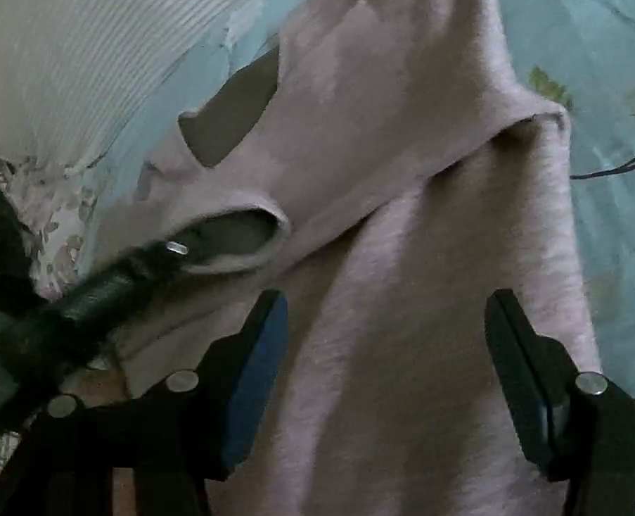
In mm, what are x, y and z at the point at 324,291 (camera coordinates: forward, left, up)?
(216, -3, -17)

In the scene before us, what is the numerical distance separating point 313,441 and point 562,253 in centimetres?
14.0

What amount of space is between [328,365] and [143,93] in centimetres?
51.5

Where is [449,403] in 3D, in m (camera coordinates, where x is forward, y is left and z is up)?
(0.144, -0.045, -0.053)

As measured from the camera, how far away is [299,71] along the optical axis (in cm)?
29.0

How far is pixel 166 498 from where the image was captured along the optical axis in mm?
61

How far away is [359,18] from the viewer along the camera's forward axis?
25.1cm

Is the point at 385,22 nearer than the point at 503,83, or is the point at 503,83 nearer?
the point at 503,83

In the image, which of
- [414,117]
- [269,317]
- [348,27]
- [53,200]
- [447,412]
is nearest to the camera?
[269,317]

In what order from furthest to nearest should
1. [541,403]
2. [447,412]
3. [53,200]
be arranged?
[53,200], [447,412], [541,403]

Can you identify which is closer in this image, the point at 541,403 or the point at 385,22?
the point at 541,403

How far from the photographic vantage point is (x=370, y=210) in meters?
0.20

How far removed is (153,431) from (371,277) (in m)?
0.13

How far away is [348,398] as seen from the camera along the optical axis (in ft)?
0.61

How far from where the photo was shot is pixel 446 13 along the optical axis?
0.19 m

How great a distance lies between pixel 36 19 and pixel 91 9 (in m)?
0.10

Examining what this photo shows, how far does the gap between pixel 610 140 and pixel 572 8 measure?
0.07 meters

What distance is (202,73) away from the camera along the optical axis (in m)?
0.45

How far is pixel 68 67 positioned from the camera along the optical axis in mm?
504

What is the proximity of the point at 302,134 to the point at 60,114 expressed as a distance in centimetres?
51.2

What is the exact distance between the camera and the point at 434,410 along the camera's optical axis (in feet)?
0.49

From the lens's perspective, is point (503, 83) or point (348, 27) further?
point (348, 27)

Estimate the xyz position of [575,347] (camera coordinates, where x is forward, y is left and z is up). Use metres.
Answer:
(0.105, -0.071, -0.028)
